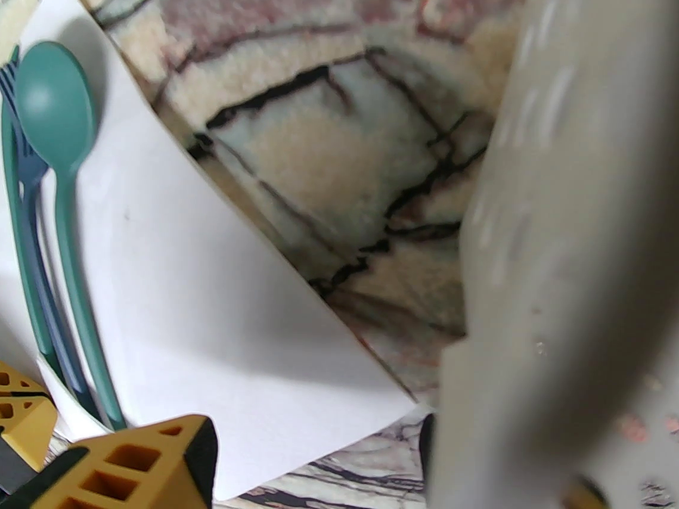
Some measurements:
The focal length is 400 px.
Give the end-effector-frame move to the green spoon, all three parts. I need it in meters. left: 0.087, then up: 0.069, then forward: 0.047
